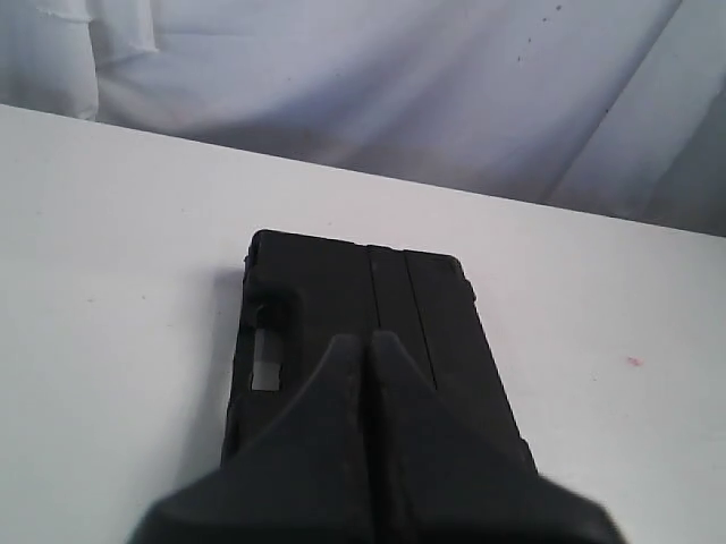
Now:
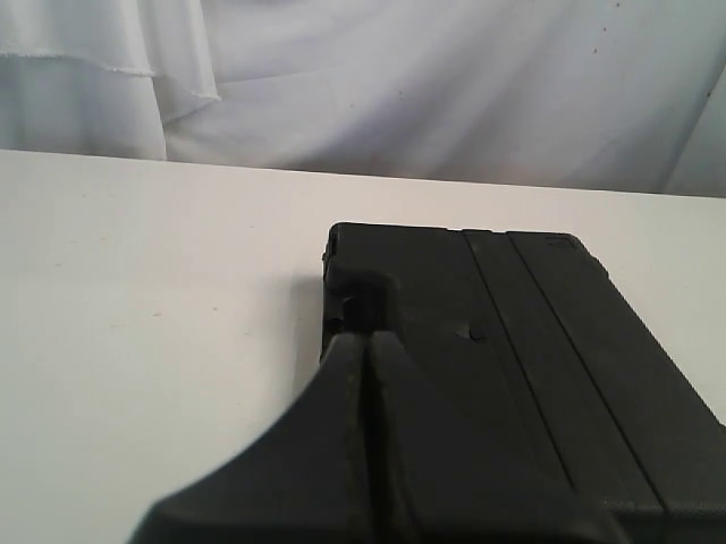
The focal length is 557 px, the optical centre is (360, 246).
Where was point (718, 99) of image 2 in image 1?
[614, 119]
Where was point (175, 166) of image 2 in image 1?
[109, 132]
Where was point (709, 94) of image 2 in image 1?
[607, 114]
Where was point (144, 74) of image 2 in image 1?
[81, 20]
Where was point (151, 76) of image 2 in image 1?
[88, 22]
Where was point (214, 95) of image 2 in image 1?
[152, 48]
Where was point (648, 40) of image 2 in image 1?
[563, 59]
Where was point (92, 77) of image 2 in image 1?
[25, 17]
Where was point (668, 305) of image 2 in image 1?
[521, 319]
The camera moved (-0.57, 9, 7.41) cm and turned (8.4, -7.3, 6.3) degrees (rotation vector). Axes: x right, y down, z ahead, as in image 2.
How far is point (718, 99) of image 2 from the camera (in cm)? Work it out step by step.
Match in image 1: (614, 119)
Lens distortion: small
Corrected for the turn = (614, 119) rotated by (-8.4, 7.3, -6.3) degrees = (685, 165)
Shift in y = 165 - 99 = 66 px
Pixels from centre = 165 - 246 = -81 px
Depth = (focal length * move down - pixels from centre * move ahead) / shift = (557 * 9 - (-81) * 7.41) / 66 = (5013 - (-600.21)) / 66 = 5613.21 / 66 = 85.0 cm
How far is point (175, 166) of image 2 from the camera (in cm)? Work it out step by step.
Match in image 1: (109, 132)
Lens distortion: small
Corrected for the turn = (109, 132) rotated by (-8.4, 7.3, -6.3) degrees = (187, 241)
Shift in y = 241 - 166 = 75 px
Pixels from centre = 241 - 246 = -5 px
Depth = (focal length * move down - pixels from centre * move ahead) / shift = (557 * 9 - (-5) * 7.41) / 75 = (5013 - (-37.05)) / 75 = 5050.05 / 75 = 67.3 cm
